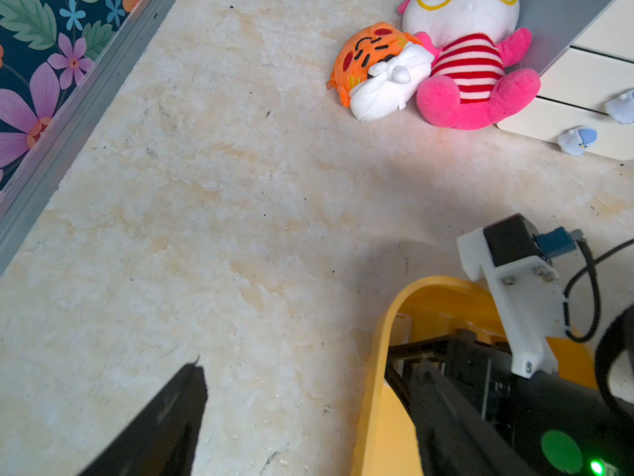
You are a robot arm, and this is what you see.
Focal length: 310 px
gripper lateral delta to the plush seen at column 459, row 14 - Right by 15.5 centimetres
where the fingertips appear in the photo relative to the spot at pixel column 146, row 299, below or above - Below
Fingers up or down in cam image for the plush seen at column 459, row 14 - Up
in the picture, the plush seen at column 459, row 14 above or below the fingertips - Above
